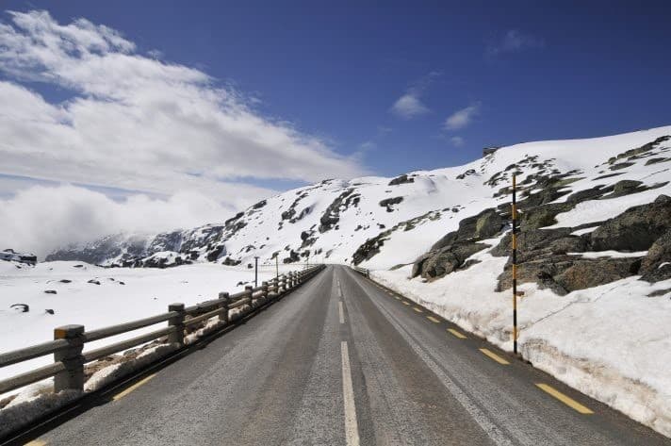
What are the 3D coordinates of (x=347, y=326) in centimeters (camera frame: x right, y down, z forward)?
(36, 314, 1119)

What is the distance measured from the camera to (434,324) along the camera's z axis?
37.4 feet

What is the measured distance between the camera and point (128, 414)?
4973 millimetres

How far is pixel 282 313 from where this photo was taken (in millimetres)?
14664

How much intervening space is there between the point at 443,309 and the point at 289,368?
25.8 feet

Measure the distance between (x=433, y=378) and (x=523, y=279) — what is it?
7.24 m

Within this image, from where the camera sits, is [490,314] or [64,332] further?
[490,314]

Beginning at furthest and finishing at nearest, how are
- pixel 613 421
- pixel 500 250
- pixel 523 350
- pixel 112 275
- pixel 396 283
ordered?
pixel 112 275 > pixel 396 283 > pixel 500 250 > pixel 523 350 > pixel 613 421

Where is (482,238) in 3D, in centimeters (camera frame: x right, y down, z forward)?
(1112, 114, 2800)

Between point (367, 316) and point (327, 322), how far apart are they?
1.84 metres

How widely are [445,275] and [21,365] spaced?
20236 millimetres

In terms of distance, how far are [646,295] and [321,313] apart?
971 centimetres

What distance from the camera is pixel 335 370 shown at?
6777mm

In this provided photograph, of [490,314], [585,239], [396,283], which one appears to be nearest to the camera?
[490,314]

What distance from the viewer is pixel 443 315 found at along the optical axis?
13062 mm

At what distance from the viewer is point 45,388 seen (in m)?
6.03

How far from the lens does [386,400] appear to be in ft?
17.3

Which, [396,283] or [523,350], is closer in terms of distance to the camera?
[523,350]

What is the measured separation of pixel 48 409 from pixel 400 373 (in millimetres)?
5307

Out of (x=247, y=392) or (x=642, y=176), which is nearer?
(x=247, y=392)

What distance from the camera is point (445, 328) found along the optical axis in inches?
424

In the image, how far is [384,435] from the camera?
4191mm

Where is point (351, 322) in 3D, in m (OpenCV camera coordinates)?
(0.53, 3.20, 11.81)
